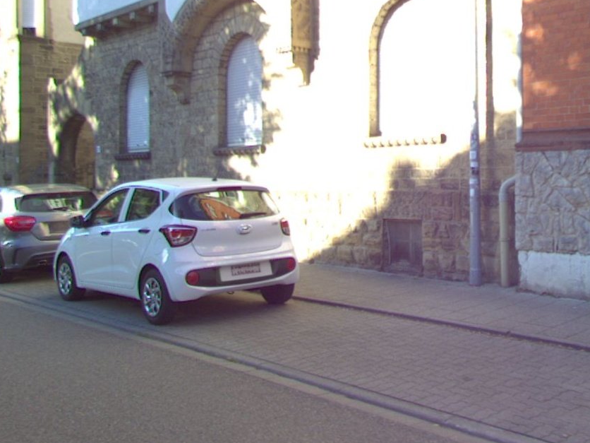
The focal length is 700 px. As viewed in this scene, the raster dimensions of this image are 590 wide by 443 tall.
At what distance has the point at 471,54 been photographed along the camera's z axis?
28.0 feet

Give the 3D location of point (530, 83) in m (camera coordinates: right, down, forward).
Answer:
(2.76, -1.57, 7.90)

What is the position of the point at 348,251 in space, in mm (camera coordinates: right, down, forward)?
(840, 447, 10860)

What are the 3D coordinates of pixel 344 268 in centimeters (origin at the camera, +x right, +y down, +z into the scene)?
(79, 70, 1094)

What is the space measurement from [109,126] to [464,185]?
1057 cm

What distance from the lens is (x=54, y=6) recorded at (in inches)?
884

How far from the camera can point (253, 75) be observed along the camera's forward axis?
13167 mm

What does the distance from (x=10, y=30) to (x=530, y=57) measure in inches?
732

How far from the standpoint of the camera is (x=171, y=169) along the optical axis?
15.2 m

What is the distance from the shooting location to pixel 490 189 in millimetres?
8739

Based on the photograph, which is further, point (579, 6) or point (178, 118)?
point (178, 118)

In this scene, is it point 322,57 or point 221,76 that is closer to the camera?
point 322,57

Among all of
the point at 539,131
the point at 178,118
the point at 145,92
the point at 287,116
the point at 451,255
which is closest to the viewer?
the point at 539,131

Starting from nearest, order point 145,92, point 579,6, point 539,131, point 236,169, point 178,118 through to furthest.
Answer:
point 579,6
point 539,131
point 236,169
point 178,118
point 145,92

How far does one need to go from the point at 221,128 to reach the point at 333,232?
382 cm

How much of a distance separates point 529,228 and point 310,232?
14.2 ft

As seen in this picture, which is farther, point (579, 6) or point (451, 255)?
point (451, 255)

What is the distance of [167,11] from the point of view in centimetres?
1410

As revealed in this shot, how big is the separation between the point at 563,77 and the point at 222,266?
14.0 ft

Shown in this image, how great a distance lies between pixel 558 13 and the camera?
7560 millimetres

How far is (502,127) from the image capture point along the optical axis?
8.55 meters

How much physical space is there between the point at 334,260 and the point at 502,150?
11.7 feet

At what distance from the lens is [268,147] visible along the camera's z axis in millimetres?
12492
